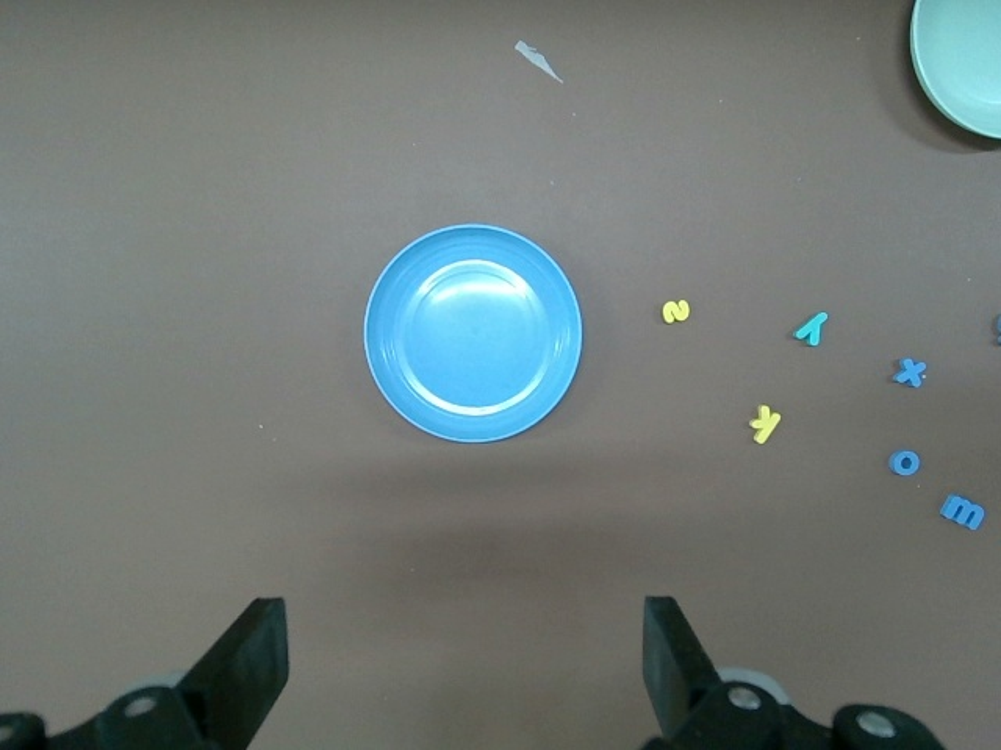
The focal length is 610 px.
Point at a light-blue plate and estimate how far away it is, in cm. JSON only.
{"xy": [954, 32], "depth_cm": 54.7}
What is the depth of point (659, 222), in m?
0.566
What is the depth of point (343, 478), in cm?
58.5
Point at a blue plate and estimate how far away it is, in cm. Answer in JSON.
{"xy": [474, 335], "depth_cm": 56.7}
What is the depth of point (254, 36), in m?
0.547
